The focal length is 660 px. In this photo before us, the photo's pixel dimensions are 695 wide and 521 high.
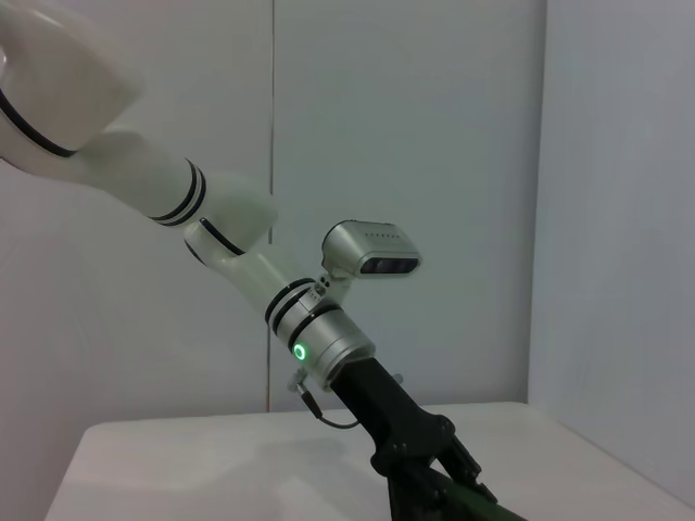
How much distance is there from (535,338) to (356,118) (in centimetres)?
37.2

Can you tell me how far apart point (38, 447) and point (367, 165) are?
1.672ft

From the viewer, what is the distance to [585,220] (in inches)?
30.52

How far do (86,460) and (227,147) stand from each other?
37.2 centimetres

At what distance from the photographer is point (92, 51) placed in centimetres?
38.7

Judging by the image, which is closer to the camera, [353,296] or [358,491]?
[358,491]

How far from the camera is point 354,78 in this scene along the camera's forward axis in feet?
2.634

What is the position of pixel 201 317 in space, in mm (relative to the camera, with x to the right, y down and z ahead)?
(-183, 66, 788)

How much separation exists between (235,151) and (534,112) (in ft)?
1.293

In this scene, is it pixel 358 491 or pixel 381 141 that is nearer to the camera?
pixel 358 491

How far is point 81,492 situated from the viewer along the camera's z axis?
608mm

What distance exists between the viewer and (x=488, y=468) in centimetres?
69.1

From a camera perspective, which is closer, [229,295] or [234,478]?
[234,478]

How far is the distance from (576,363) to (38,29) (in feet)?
2.164

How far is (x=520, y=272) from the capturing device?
88.8 centimetres

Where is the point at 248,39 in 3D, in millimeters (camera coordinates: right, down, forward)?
(-124, -259, 768)

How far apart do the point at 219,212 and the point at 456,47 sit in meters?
0.440

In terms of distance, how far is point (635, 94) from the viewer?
2.280 ft

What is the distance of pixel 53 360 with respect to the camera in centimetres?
75.4

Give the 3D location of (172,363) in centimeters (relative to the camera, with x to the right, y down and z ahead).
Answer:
(-21.7, 12.0, 78.7)

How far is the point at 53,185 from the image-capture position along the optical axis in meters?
0.732
